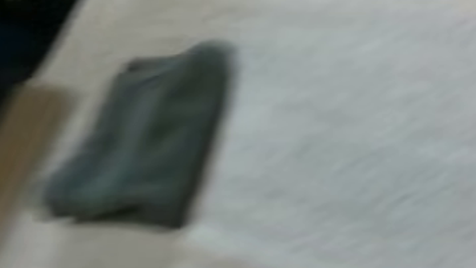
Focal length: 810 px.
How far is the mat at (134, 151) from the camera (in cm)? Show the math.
True size ≈ 15.3 cm
Edges: (111, 225), (165, 55)
Size in pixels = √((165 - 111)² + (225 - 55)²) = 178 px
Distance = focal length · true size / size in pixels = 810 · 15.3 / 178 = 69.6 cm
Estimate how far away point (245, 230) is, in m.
0.583
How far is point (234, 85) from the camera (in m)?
0.647
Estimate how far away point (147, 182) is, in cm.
63.5
